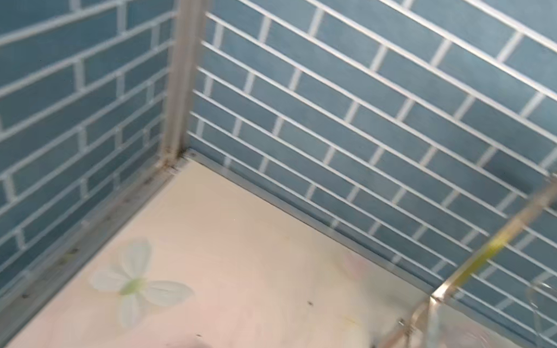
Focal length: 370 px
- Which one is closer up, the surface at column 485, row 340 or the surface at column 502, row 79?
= surface at column 502, row 79
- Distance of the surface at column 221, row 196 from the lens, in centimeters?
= 60.2
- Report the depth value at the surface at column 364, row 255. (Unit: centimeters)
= 61.4
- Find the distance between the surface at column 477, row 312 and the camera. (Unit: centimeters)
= 61.2
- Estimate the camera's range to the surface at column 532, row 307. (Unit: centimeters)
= 56.8
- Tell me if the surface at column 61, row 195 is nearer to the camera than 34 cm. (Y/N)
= N
